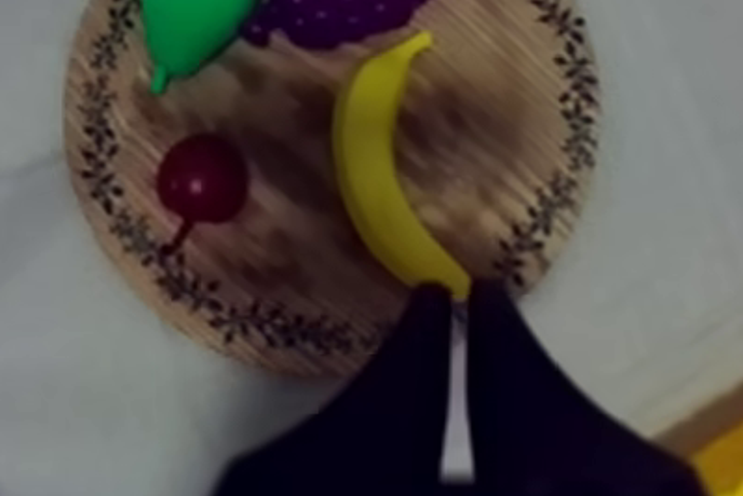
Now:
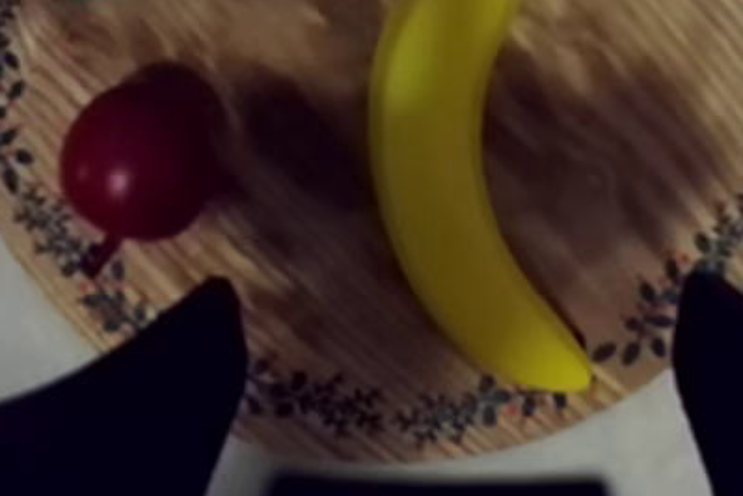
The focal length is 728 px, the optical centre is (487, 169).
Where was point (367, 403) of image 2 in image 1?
[342, 332]
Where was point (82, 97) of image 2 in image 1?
[156, 154]
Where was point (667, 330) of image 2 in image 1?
[521, 268]
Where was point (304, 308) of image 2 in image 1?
[299, 274]
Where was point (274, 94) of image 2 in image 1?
[274, 148]
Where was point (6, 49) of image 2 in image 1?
[106, 125]
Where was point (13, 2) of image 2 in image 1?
[110, 97]
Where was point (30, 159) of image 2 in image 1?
[122, 192]
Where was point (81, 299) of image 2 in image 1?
[154, 280]
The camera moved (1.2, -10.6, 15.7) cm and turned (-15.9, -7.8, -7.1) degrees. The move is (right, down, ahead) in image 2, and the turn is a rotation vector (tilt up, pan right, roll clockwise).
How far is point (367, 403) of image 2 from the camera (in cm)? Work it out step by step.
Same point in image 1: (342, 332)
Lens distortion: too large to triangulate
Depth by eye ≈ 23.3 cm
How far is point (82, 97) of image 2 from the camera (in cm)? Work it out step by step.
Same point in image 1: (156, 154)
Lens distortion: too large to triangulate
Depth by eye ≈ 20.9 cm
